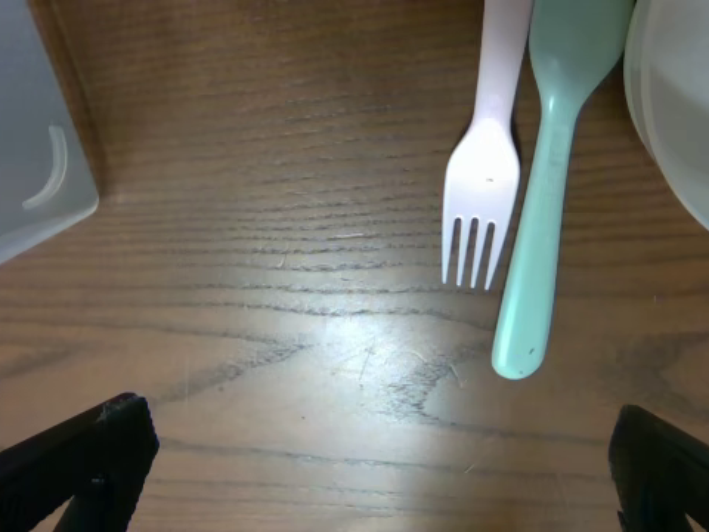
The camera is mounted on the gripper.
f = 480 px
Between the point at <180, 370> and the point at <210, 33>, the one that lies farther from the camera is the point at <180, 370>.
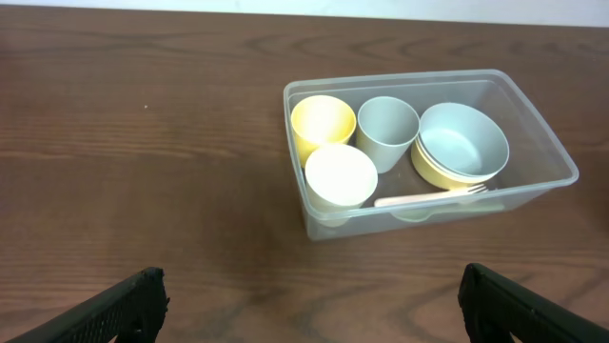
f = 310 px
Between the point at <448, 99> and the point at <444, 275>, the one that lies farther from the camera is the point at <448, 99>.
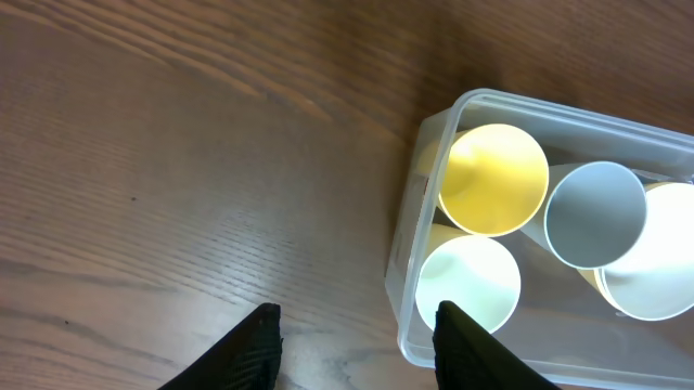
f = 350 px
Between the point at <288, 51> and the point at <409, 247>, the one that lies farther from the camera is the point at <288, 51>.
